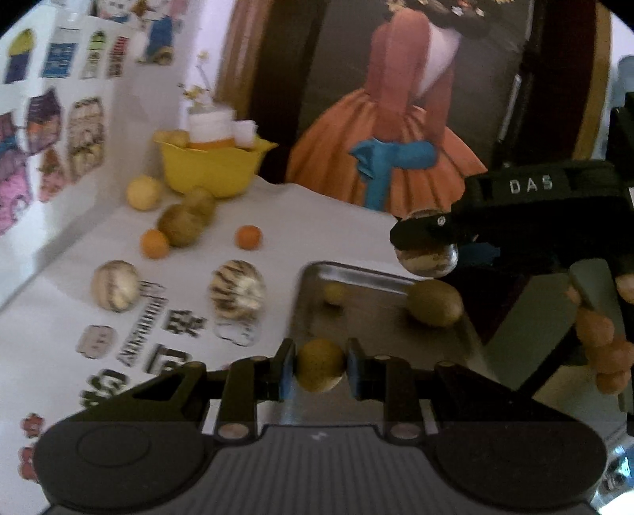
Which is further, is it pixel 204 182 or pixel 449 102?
pixel 449 102

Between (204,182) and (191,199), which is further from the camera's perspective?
(204,182)

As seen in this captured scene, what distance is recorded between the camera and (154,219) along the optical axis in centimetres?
37.9

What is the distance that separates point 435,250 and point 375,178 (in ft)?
2.31

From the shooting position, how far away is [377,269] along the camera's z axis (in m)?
0.40

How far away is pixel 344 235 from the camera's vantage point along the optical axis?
47.1cm

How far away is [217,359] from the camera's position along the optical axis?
0.730 ft

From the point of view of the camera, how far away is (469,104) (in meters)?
0.67

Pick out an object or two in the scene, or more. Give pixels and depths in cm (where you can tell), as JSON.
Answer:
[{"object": "yellow fruit", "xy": [144, 192], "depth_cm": 37.0}, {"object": "metal tray", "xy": [357, 273], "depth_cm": 36.0}, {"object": "small brown kiwi", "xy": [320, 369], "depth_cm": 12.6}, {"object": "sticker-covered wall", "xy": [60, 131]}, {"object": "yellow bowl", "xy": [214, 170], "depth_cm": 41.5}, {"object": "small yellow-green fruit", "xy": [336, 293], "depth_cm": 30.6}]

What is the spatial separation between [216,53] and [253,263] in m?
0.46

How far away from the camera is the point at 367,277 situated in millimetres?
360

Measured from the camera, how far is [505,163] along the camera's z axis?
30.06 inches

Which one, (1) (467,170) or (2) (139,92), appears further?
(1) (467,170)

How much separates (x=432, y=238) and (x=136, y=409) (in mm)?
159

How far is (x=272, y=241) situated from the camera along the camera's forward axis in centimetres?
40.5

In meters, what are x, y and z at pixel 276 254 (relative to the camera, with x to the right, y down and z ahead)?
(-0.055, -0.025, 0.376)

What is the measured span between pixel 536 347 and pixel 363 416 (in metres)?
0.71

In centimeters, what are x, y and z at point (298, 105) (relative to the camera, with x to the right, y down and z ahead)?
(-5.7, -45.7, 70.3)
